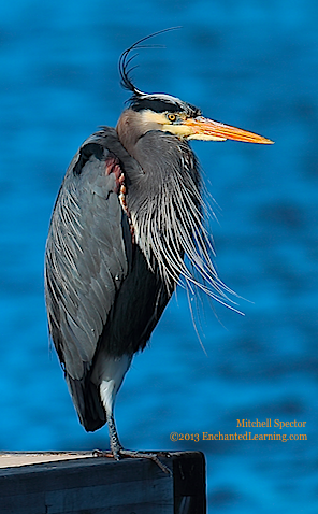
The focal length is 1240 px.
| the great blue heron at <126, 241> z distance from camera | 2.0 m |
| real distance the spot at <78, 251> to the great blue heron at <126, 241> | 0.1 m |
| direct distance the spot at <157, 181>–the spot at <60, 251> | 0.2 m |
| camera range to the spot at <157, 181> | 2.0 m |
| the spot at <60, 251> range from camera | 2.0 m |
